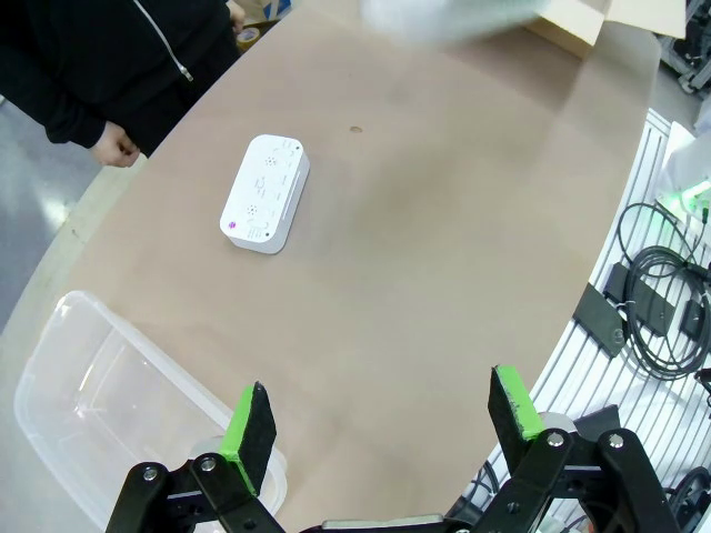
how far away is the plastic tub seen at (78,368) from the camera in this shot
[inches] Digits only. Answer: 17.0
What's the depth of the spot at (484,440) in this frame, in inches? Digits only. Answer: 16.2
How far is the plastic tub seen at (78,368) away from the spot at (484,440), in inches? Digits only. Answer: 20.3
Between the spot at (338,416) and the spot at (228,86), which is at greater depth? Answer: spot at (228,86)
